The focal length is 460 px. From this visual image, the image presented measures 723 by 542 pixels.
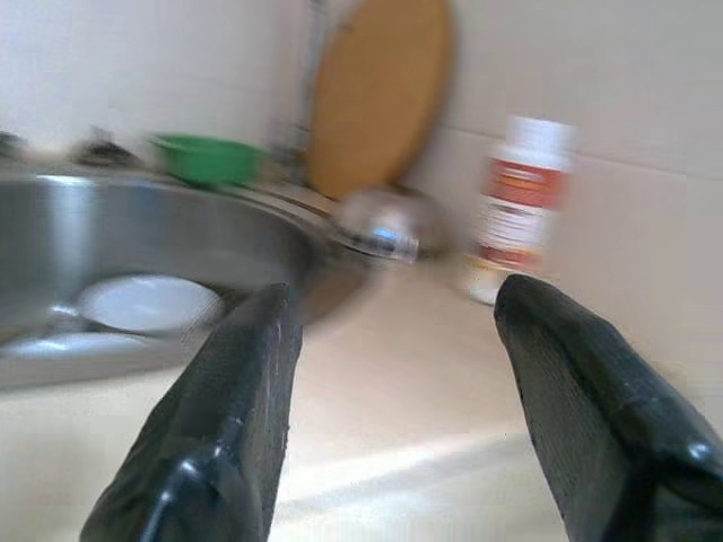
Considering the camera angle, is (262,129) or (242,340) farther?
(262,129)

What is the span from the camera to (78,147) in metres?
0.598

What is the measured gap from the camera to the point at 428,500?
7.88 inches

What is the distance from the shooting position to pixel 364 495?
17.9 centimetres

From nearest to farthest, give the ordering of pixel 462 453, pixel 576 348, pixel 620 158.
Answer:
pixel 576 348, pixel 462 453, pixel 620 158

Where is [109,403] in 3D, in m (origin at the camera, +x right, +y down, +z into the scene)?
(-0.099, 0.055, 0.179)

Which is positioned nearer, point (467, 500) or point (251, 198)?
point (467, 500)

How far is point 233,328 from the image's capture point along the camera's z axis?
0.075 meters

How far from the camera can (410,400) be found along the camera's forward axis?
21.3 centimetres

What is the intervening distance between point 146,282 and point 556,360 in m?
0.566

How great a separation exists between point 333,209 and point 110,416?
41.5cm

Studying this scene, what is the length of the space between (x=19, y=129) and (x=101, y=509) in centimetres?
67.3

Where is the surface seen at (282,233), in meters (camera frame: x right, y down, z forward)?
(-0.086, -0.034, 0.506)

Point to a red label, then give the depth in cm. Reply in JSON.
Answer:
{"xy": [522, 198], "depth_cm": 32.3}

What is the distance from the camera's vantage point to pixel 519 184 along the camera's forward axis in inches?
12.69

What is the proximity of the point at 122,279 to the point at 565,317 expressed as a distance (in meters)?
0.583

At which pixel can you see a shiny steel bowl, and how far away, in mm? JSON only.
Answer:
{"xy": [385, 219], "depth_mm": 429}

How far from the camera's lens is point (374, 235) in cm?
42.4

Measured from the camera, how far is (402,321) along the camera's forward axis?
0.981 feet
